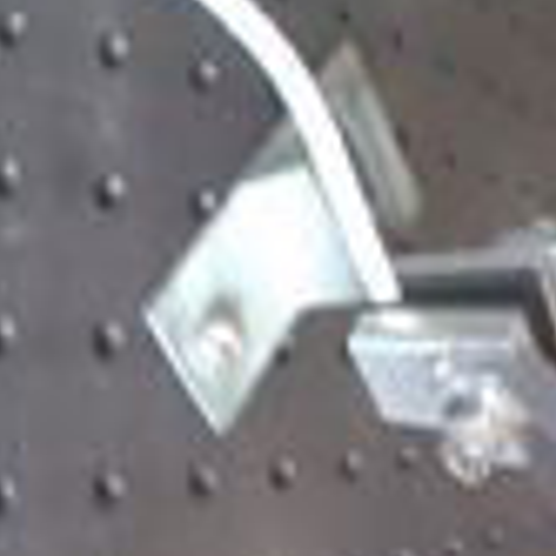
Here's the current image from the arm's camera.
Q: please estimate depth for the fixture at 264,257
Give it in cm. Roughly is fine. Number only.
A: 18
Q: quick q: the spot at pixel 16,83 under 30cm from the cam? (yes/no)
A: yes
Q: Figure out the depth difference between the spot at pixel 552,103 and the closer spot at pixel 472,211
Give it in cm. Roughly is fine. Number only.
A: 4
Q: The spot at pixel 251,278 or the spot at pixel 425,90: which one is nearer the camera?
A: spot at pixel 251,278
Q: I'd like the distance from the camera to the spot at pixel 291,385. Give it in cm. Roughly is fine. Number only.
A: 18
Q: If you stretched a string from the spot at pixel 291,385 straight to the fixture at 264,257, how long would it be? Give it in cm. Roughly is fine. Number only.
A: 3
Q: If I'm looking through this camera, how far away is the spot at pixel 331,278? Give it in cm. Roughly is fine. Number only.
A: 17
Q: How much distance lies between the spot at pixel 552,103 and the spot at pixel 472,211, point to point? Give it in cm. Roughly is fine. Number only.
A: 8
